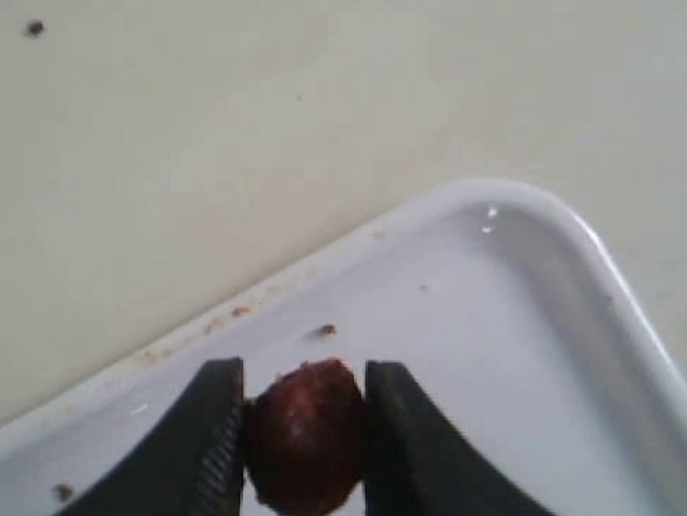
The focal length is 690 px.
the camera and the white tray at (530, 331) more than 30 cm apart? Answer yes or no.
no
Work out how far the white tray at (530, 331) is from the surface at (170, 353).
Taking depth into account, the white tray at (530, 331) and the surface at (170, 353) are 9.1 cm apart.
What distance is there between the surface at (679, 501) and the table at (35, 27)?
Between the surface at (679, 501) and the table at (35, 27), the distance is 20.6 cm.
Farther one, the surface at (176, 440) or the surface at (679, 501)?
Given the surface at (176, 440) and the surface at (679, 501), the farther one from the lens is the surface at (679, 501).
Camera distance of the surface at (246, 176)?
The surface at (246, 176) sits 18.3 cm from the camera.
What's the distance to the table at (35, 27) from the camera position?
The camera sees the table at (35, 27) at a depth of 18.4 cm.
